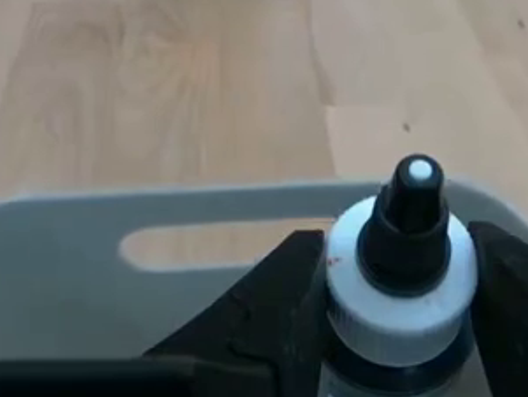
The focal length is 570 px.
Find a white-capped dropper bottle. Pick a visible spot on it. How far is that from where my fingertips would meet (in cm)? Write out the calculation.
Where the fingertips would meet: pixel (397, 245), depth ≈ 10.9 cm
White-capped dropper bottle: pixel (402, 276), depth ≈ 8.7 cm
Forward = object depth − fingertip depth = 8.7 − 10.9 = -2.2 cm
Right of the fingertips ≈ -0.1 cm
Down from the fingertips ≈ 0.1 cm
Total distance = √(forward² + right² + down²) = √((-2.2)² + (-0.1)² + 0.1²) = 2.2 cm
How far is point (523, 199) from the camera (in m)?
0.245
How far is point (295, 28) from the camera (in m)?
0.302
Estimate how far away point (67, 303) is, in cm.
14.2
